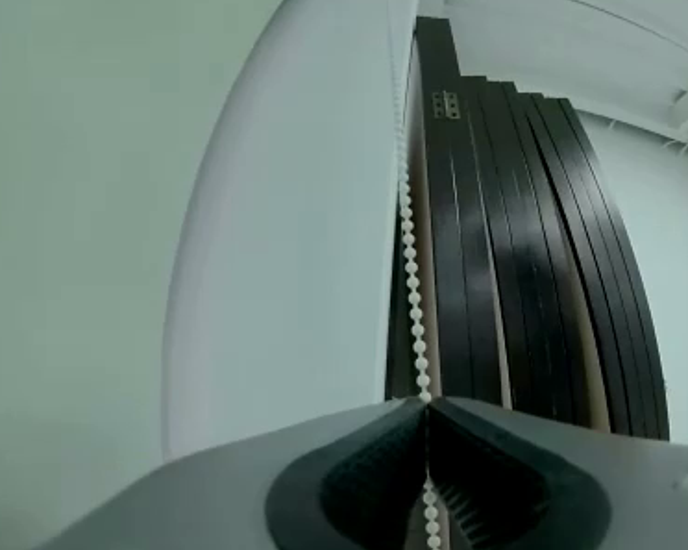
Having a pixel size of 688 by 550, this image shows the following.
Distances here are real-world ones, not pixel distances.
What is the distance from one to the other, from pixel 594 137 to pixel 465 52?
105.0cm

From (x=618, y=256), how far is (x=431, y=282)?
0.37 metres

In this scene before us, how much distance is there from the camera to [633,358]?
0.924ft

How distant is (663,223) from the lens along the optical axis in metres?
1.03

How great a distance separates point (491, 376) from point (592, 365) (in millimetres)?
245

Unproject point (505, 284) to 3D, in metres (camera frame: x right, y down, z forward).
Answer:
(0.232, 0.015, 0.357)

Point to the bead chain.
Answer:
(411,276)

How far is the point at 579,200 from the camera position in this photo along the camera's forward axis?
0.36 m

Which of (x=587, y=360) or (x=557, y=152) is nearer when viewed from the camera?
(x=587, y=360)

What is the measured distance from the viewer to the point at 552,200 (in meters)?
0.37

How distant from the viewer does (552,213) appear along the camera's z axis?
1.202 ft

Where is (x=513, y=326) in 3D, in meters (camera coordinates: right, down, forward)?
(0.235, 0.077, 0.341)

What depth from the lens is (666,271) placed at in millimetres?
972

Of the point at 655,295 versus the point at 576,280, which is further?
the point at 655,295

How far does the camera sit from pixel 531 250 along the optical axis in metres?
0.36

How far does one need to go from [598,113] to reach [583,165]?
5.639 feet

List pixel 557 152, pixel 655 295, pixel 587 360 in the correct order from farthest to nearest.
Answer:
pixel 655 295 > pixel 557 152 > pixel 587 360

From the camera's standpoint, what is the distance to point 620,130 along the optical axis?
1.22m
